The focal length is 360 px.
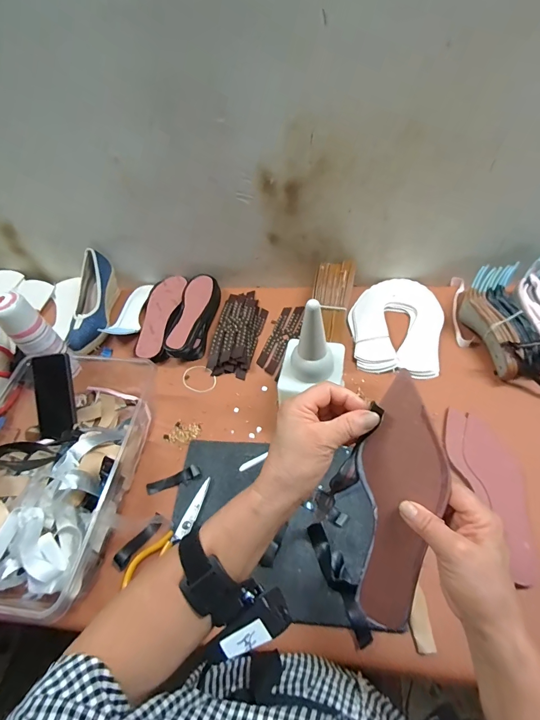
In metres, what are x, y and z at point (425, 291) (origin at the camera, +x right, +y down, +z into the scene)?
(0.341, -0.150, 0.787)

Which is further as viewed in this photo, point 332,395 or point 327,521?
point 327,521

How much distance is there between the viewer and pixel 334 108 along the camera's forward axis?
0.579m

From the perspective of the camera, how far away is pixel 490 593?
0.259 m

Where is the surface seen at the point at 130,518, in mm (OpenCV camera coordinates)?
(-220, 250, 568)

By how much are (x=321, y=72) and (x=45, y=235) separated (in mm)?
687

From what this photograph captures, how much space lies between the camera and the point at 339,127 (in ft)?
1.969

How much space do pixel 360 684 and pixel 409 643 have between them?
11.5 centimetres

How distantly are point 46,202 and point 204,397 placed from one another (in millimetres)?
546

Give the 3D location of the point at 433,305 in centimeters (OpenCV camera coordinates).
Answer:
(34.5, -11.6, 76.0)

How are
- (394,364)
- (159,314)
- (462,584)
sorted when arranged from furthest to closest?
1. (159,314)
2. (394,364)
3. (462,584)

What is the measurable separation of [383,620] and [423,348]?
485mm

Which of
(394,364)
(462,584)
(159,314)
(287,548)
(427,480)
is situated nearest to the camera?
(462,584)

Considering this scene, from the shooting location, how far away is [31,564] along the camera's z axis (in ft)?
1.514

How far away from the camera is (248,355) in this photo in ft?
2.403

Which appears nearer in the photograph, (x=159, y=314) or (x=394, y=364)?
(x=394, y=364)

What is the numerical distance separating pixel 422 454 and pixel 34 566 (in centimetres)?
49.6

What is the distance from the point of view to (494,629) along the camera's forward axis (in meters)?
0.255

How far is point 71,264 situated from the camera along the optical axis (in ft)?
2.979

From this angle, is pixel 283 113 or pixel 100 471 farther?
pixel 283 113

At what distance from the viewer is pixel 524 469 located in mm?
547

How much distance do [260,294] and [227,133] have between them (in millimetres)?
331

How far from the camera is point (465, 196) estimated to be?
2.135 feet
